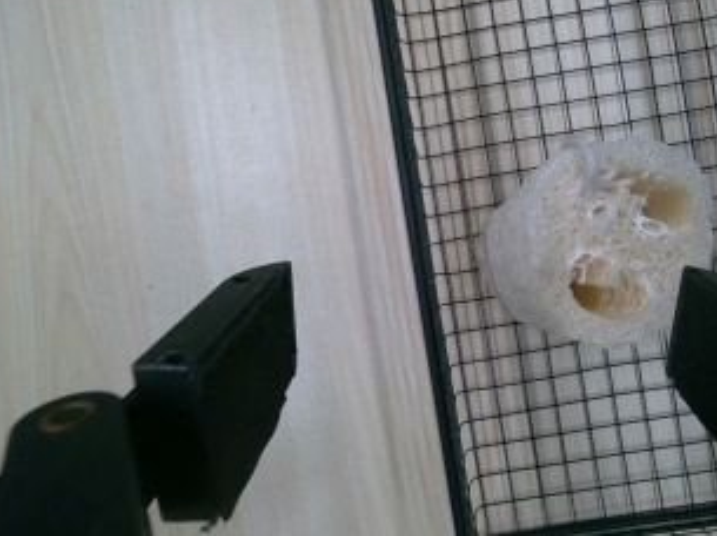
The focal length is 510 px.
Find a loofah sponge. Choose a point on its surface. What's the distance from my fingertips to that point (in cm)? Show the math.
Where the fingertips would meet: pixel (472, 283), depth ~ 11.2 cm
Loofah sponge: pixel (600, 229), depth ~ 14.4 cm
Forward = object depth - fingertip depth = 14.4 - 11.2 = 3.2 cm
Right of the fingertips ~ 3.9 cm
Down from the fingertips ~ -1.3 cm
Straight-line distance = sqrt(forward**2 + right**2 + down**2) = sqrt(3.2**2 + 3.9**2 + (-1.3)**2) = 5.2 cm
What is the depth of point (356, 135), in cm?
23.1
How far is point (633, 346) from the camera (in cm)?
22.5
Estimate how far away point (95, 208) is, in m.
0.23
